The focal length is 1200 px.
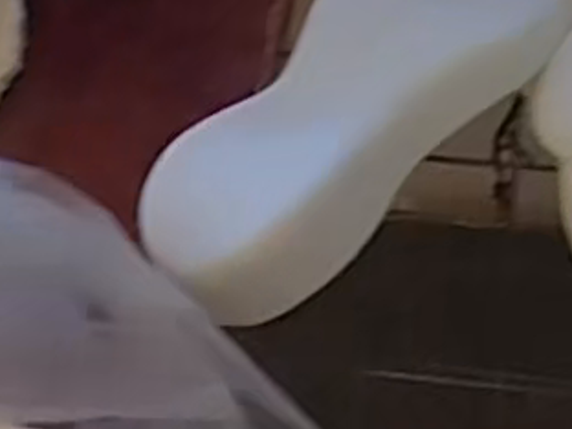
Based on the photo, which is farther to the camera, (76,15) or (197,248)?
(76,15)

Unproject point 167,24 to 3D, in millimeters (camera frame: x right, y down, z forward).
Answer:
(-65, -104, 660)

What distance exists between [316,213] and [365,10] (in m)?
0.12

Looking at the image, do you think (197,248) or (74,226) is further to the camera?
(197,248)

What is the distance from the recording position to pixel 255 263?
0.54 metres

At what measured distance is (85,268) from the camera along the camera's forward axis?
456 millimetres

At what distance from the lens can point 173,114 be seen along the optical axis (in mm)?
626

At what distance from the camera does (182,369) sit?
469 mm

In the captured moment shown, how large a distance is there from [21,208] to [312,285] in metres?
0.16

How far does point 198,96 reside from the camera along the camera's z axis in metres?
0.63

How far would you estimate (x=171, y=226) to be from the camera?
54.6 cm

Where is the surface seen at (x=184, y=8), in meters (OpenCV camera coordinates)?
(-0.057, -0.114, 0.669)

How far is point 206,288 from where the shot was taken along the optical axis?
536 millimetres

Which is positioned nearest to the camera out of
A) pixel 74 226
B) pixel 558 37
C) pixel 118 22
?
pixel 74 226

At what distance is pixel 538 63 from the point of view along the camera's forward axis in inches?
23.38

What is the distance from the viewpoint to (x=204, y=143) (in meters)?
0.57

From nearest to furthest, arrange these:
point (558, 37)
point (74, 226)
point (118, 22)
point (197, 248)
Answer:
point (74, 226)
point (197, 248)
point (558, 37)
point (118, 22)

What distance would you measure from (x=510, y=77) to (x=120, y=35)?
0.21 m

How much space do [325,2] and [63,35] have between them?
0.479ft

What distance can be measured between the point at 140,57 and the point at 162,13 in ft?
0.11

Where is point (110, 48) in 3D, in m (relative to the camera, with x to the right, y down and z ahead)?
(-0.094, -0.089, 0.648)

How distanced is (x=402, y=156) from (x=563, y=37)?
4.16 inches

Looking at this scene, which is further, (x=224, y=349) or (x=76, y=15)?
(x=76, y=15)
